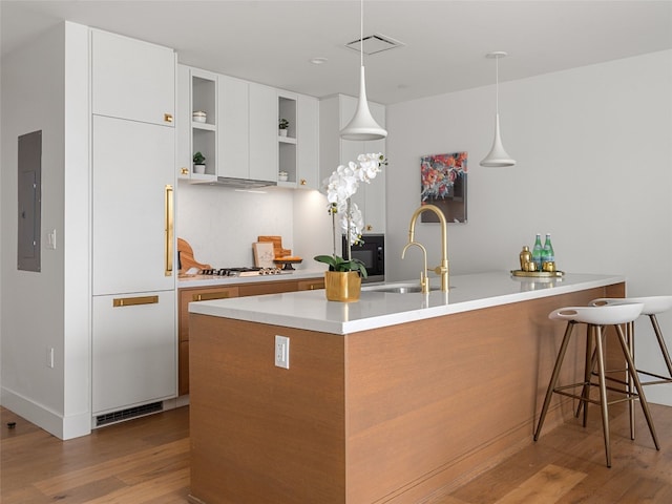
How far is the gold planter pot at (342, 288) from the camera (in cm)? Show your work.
Opposite edges: (324, 286), (361, 286)
Real size ~ 16.0 cm
Size in the image = 361 - 324 = 37 px
Focal length ~ 590 px
Distance = focal length * real size / size in the image = 590 * 16.0 / 37 = 255.1 cm
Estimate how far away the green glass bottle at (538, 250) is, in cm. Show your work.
Opposite edges: (537, 234), (536, 270)
Real size ~ 24.5 cm
Size in the image = sqrt((537 - 536)**2 + (270 - 234)**2) = 36 px
Distance = focal length * real size / size in the image = 590 * 24.5 / 36 = 401.5 cm
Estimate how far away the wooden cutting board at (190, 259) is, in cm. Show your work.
Opposite edges: (177, 238), (208, 270)
Real size ~ 35.7 cm
Size in the image = sqrt((208 - 177)**2 + (270 - 238)**2) = 45 px
Distance = focal length * real size / size in the image = 590 * 35.7 / 45 = 468.1 cm
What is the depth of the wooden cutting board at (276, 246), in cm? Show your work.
Opposite edges: (258, 236), (291, 255)
Real size ~ 35.5 cm
Size in the image = sqrt((291 - 258)**2 + (255 - 236)**2) = 38 px
Distance = focal length * real size / size in the image = 590 * 35.5 / 38 = 551.2 cm
